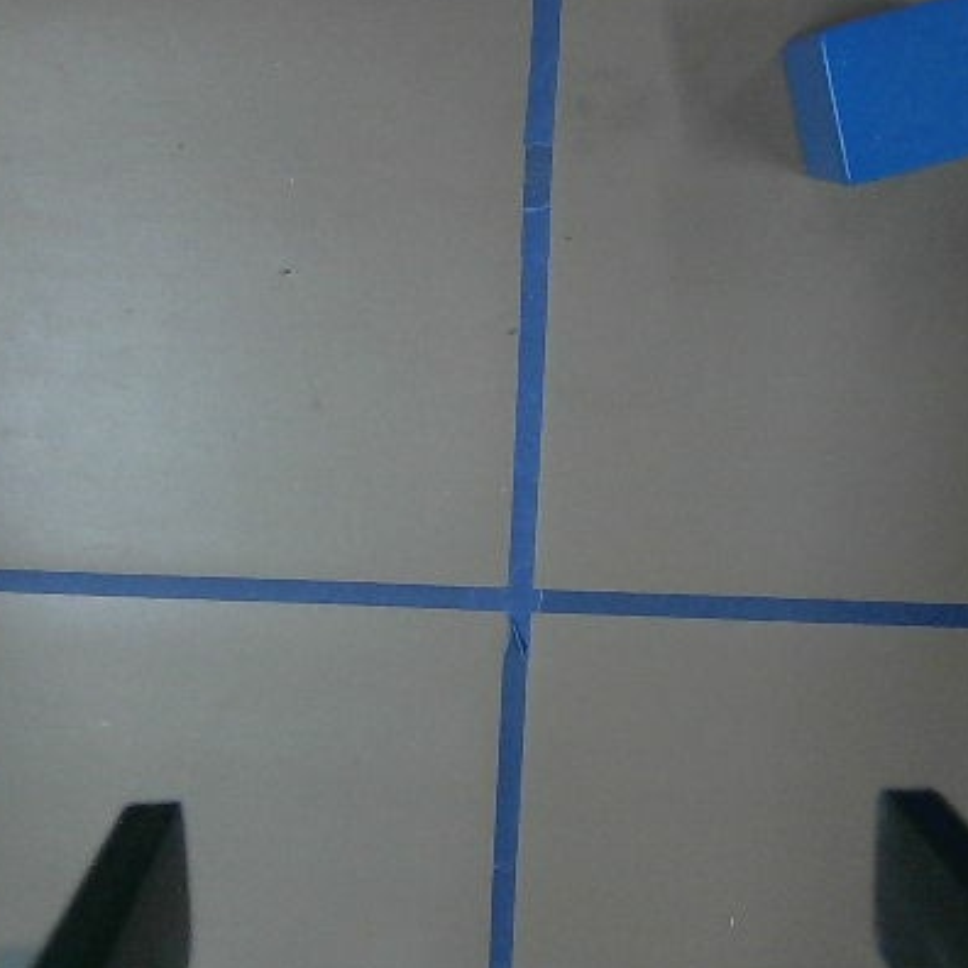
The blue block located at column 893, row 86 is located 281mm from the end effector's fingertips.
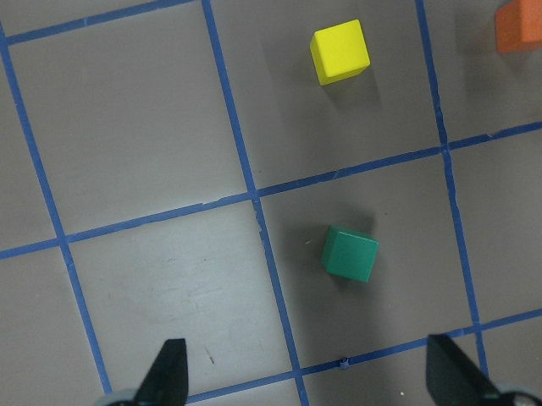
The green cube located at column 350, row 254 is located 292mm from the end effector's fingertips.
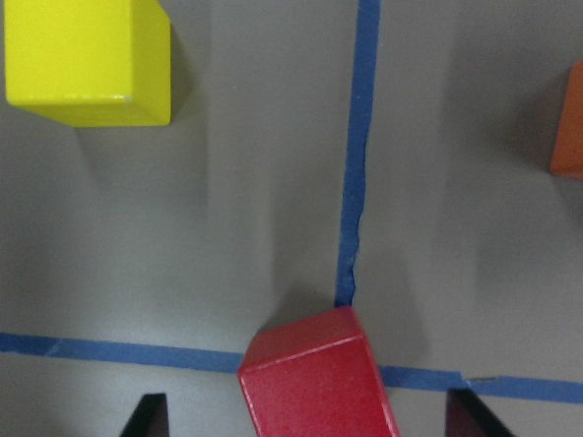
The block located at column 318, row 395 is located 7mm from the end effector's fingertips.
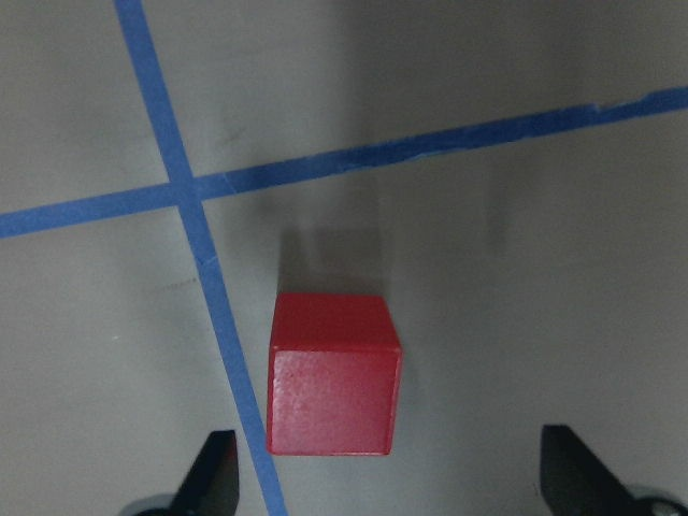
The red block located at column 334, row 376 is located 36mm from the end effector's fingertips.
